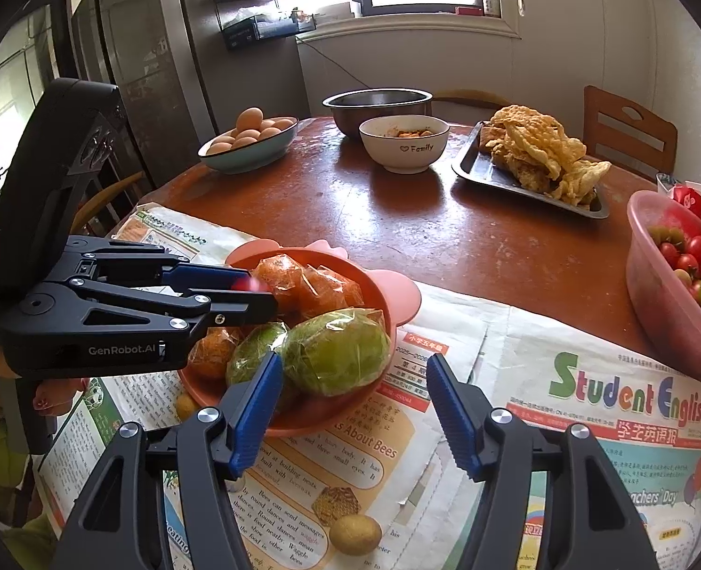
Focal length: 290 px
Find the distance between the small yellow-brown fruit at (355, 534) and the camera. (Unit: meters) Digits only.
0.093
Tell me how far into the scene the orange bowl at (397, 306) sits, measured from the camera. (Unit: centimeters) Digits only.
17.2
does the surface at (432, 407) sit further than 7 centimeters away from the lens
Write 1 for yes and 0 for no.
1
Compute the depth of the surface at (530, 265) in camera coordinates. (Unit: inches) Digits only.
8.4
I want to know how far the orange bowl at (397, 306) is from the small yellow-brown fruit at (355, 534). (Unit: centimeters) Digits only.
12.9
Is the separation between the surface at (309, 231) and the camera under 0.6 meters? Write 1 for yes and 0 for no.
1
